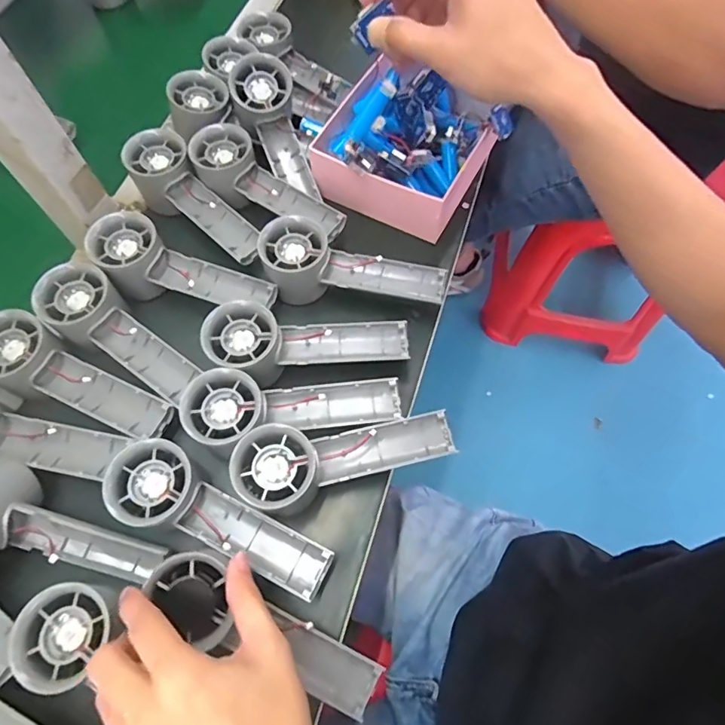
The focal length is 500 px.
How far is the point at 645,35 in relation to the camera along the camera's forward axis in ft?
1.31

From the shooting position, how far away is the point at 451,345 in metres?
1.27

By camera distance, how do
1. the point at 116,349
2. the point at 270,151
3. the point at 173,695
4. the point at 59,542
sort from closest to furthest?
the point at 173,695 < the point at 59,542 < the point at 116,349 < the point at 270,151

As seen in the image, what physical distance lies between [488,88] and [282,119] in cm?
24.0

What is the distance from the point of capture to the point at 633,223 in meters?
0.33

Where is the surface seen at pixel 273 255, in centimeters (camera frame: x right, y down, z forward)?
(-7.5, -9.0, 42.0)

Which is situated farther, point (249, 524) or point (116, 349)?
point (116, 349)

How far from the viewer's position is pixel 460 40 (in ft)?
0.95

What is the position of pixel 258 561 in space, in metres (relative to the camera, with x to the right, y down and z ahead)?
(-0.071, 0.135, 0.338)

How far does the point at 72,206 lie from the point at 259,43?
10.70 inches

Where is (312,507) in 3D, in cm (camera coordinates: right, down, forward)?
(-3.7, 10.8, 37.1)

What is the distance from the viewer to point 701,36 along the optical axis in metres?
0.39

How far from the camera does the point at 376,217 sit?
0.48 metres

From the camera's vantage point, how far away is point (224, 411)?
366 millimetres

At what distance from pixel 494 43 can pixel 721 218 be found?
18.1 cm

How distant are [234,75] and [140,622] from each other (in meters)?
0.45

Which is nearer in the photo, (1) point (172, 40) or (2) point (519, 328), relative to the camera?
(1) point (172, 40)

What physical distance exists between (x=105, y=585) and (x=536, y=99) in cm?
42.1

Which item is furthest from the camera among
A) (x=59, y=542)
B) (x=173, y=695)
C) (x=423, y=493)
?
(x=423, y=493)

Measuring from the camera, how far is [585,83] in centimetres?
29.9

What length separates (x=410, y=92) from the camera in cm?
43.2

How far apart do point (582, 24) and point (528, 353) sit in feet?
2.93

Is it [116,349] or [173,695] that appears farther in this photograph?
[116,349]
